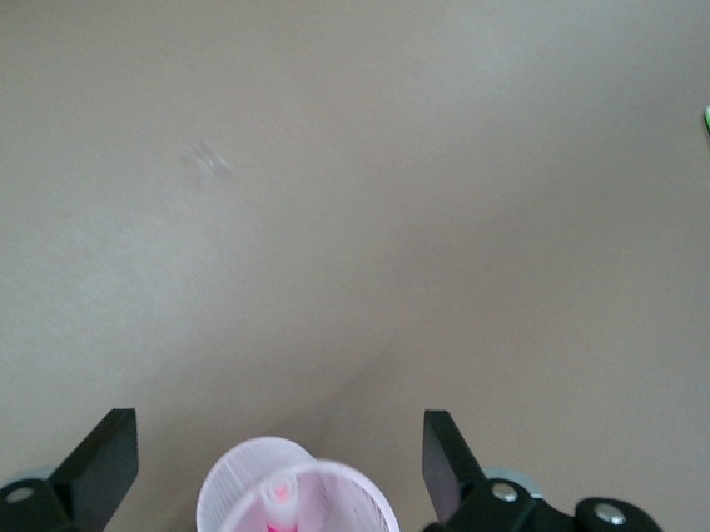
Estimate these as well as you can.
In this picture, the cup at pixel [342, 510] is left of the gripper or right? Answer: Right
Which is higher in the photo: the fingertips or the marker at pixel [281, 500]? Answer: The fingertips
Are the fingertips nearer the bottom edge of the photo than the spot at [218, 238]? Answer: Yes
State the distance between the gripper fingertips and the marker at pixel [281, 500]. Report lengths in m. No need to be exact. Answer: Roughly 0.10 meters
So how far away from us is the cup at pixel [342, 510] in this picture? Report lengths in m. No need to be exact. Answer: Roughly 0.24 meters
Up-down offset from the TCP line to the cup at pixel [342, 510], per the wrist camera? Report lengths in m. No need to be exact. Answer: 0.08 meters down
